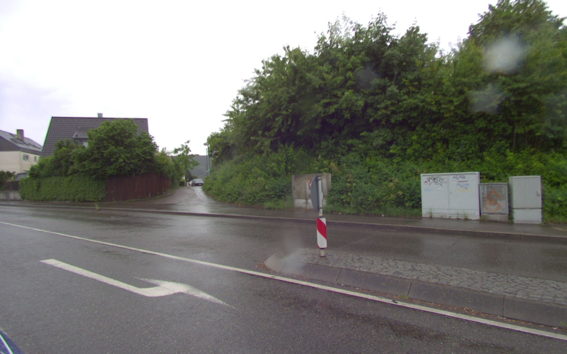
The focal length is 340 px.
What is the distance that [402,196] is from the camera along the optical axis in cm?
1285

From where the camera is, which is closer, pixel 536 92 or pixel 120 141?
pixel 536 92

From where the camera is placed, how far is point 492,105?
44.0ft

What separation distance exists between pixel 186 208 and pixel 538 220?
1496 cm

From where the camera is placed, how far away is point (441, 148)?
50.1 ft

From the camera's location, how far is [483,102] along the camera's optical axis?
45.2 ft

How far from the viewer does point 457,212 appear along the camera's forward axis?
459 inches

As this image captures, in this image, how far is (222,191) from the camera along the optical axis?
20544 millimetres

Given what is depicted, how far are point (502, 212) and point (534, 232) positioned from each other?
7.71 ft

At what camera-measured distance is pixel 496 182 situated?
12255 mm

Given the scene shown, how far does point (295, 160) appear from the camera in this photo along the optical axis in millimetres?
17151

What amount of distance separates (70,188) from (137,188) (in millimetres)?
5083

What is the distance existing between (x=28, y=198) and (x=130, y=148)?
37.0 feet

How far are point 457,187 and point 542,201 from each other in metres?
2.33

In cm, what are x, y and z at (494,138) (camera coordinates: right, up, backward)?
(874, 154, -1431)

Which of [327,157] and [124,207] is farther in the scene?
[124,207]

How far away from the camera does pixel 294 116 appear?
17661mm

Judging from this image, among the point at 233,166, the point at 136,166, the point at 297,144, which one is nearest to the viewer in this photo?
the point at 297,144

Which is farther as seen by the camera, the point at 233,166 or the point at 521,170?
the point at 233,166

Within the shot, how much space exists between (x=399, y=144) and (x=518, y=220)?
5.95 meters

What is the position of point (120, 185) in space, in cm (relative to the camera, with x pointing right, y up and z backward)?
(-1093, -53, -2267)

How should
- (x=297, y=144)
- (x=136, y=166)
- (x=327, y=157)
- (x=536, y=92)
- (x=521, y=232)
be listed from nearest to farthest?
(x=521, y=232) < (x=536, y=92) < (x=327, y=157) < (x=297, y=144) < (x=136, y=166)

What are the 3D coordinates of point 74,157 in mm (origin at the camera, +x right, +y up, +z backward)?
(-13893, 1253, -22353)
